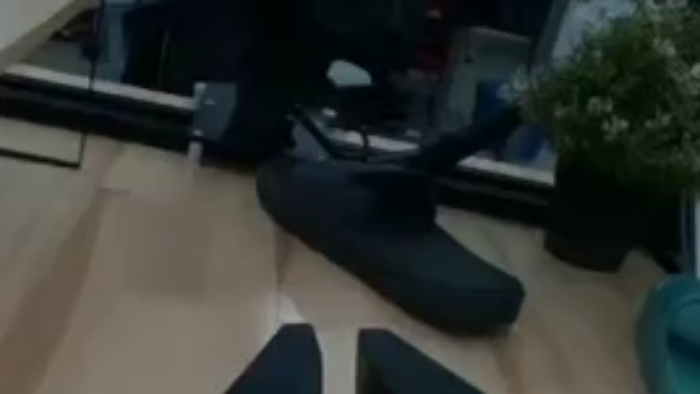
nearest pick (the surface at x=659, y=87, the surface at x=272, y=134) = The surface at x=659, y=87.
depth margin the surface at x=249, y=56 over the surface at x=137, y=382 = 31 centimetres.
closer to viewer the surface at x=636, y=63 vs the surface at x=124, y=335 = The surface at x=124, y=335.
